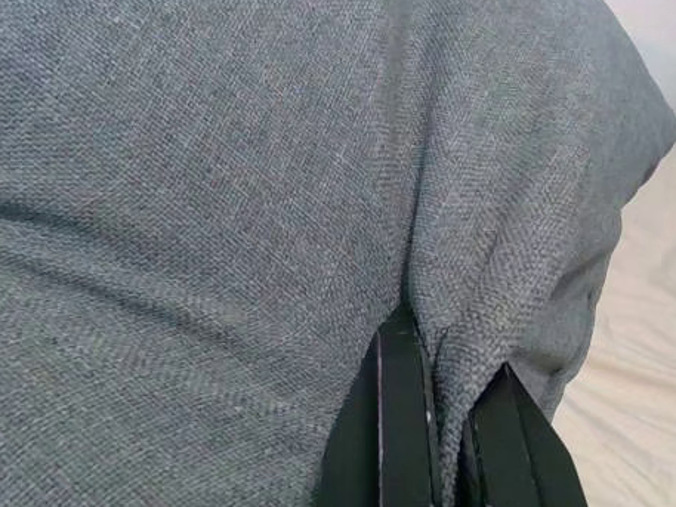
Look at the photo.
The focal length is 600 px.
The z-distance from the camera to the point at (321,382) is 9.9 centimetres.
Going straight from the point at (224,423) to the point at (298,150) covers 4.9 centimetres.
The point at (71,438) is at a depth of 8.2 centimetres.
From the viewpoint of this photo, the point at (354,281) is 10.7 centimetres away.
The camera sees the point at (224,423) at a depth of 9.0 centimetres.
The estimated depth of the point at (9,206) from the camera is 9.7 centimetres.
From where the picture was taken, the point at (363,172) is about 11.3 centimetres away.
